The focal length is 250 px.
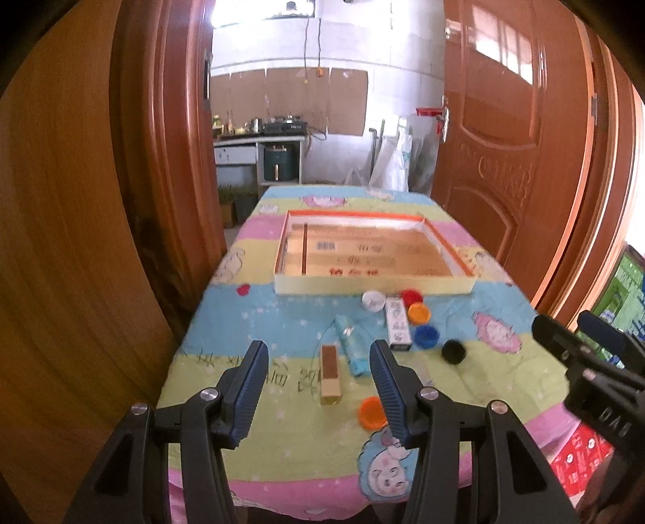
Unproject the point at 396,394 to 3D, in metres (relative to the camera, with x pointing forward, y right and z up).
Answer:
(0.079, 0.027, -0.040)

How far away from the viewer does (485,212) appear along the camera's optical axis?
74.8 centimetres

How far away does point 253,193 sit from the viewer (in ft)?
6.279

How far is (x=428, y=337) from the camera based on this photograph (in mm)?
267

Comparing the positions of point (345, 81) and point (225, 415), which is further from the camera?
point (345, 81)

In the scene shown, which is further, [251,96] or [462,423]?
[251,96]

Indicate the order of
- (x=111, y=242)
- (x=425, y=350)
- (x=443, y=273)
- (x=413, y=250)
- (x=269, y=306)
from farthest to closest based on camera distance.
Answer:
(x=413, y=250)
(x=443, y=273)
(x=269, y=306)
(x=425, y=350)
(x=111, y=242)

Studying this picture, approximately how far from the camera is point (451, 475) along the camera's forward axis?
40 mm

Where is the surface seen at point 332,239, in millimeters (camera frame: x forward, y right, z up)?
(438, 21, 76)

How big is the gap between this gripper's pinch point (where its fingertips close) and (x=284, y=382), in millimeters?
117

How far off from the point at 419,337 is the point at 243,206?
1910mm

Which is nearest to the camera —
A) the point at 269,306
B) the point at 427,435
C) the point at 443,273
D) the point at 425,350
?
the point at 427,435

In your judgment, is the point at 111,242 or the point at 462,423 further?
the point at 111,242

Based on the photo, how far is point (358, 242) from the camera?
1.418 ft

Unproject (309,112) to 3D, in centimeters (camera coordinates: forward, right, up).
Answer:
(180.3, -9.7, 148.1)

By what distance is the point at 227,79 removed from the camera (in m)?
1.553

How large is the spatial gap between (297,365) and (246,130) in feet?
7.212

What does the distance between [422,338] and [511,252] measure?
25.24 inches

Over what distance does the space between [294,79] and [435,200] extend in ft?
5.381

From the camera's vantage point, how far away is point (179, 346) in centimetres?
27.0

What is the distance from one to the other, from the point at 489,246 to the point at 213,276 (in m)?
0.881

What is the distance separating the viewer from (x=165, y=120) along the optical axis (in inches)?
7.52

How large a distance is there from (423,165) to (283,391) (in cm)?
183.7

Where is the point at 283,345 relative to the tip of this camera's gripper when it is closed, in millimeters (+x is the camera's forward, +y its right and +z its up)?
(129, -40, -34)

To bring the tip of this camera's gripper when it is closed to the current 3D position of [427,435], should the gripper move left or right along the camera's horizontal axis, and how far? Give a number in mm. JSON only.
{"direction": "right", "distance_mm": 32}

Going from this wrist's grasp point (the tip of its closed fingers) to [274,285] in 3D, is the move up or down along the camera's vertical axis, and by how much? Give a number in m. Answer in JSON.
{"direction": "up", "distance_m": 0.029}

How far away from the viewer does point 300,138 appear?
1.500m
